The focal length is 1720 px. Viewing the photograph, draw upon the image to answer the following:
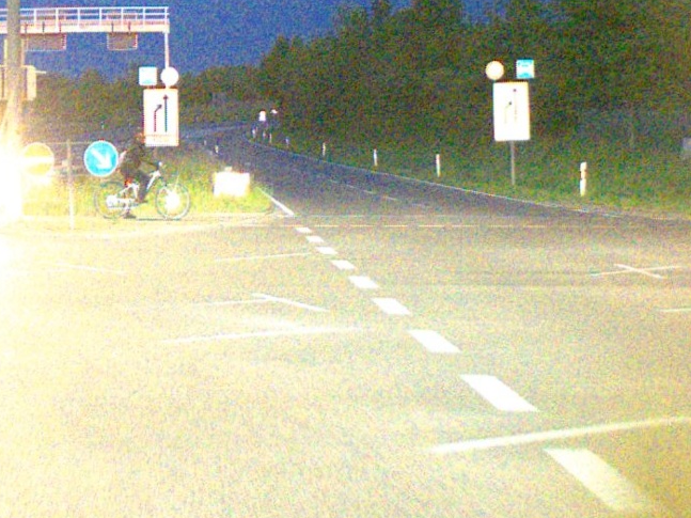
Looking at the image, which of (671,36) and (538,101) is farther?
(538,101)

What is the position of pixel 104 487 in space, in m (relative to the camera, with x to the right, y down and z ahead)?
(-1.09, 0.99, 7.84)

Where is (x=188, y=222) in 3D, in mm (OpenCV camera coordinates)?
(-2943, -640, 32150)

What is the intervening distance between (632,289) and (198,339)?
6.81 m

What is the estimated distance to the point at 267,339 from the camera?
14.0 metres

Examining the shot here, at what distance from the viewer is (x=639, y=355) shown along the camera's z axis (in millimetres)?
13528

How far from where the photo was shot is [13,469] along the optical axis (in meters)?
8.23

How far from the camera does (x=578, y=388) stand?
11.5m

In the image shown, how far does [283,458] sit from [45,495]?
1466mm

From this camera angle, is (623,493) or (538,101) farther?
(538,101)

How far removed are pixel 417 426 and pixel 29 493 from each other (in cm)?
273

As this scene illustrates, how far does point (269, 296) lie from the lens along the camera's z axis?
59.0 ft

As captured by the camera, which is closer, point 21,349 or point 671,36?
point 21,349

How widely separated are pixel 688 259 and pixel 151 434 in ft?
54.0

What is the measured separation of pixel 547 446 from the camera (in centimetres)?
921

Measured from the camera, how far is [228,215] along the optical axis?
36.0m

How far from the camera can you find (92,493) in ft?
25.3

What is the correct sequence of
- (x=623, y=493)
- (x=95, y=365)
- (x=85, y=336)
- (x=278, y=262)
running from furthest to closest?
1. (x=278, y=262)
2. (x=85, y=336)
3. (x=95, y=365)
4. (x=623, y=493)

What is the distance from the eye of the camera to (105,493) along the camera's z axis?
774 cm

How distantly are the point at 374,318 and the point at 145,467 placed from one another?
7.79m

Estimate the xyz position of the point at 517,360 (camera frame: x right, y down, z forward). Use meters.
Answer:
(1.26, 0.71, 12.89)

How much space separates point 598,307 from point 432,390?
20.9 ft

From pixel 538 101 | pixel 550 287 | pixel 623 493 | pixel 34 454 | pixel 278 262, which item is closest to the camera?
pixel 623 493
